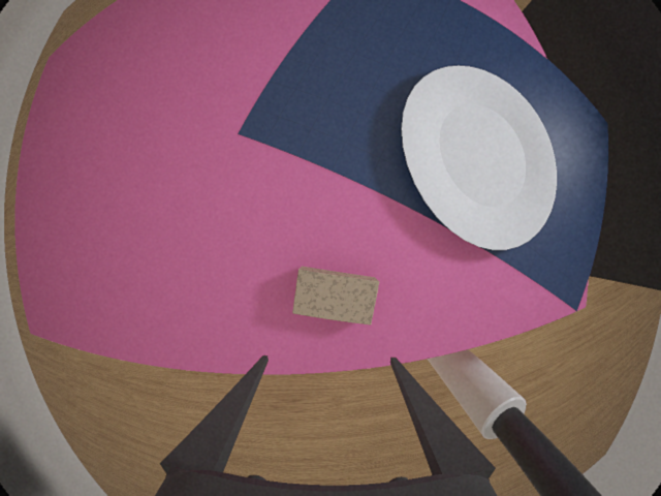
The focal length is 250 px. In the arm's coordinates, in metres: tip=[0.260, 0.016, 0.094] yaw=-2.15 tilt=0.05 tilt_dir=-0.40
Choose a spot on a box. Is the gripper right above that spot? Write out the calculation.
Box: pixel (335, 296)
Where the gripper would land: (331, 306)
Offset right in the picture ~ 0.003 m
Offset up in the picture ~ 0.012 m
Picture right, in the arm's axes = (cos(yaw), sin(yaw)) = (cos(-2.15), sin(-2.15)) = (-0.547, -0.837)
Picture up, in the arm's axes = (-sin(yaw), cos(yaw)) = (0.837, -0.547)
Move = offset right * picture right + offset up * picture up = 0.003 * (-0.547, -0.837) + 0.012 * (0.837, -0.547) = (0.008, -0.009) m
New position = tip + move = (0.260, 0.016) + (0.008, -0.009) = (0.268, 0.007) m
Distance to move = sqrt(0.008**2 + (-0.009)**2) = 0.012 m
Lined up (within 0.02 m)? 0.012 < 0.02, so yes
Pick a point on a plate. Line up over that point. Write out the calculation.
Plate: pixel (479, 156)
Where the gripper would land: (331, 306)
Offset right in the picture ~ 0.183 m
Offset up in the picture ~ 0.176 m
Picture right, in the arm's axes = (cos(yaw), sin(yaw)) = (cos(-2.15), sin(-2.15)) = (-0.547, -0.837)
Picture up, in the arm's axes = (-sin(yaw), cos(yaw)) = (0.837, -0.547)
Move = offset right * picture right + offset up * picture up = 0.183 * (-0.547, -0.837) + 0.176 * (0.837, -0.547) = (0.047, -0.249) m
New position = tip + move = (0.260, 0.016) + (0.047, -0.249) = (0.307, -0.233) m
Distance to move = sqrt(0.047**2 + (-0.249)**2) = 0.253 m
Lined up before moving (within 0.02 m)? 0.253 >= 0.02, so no
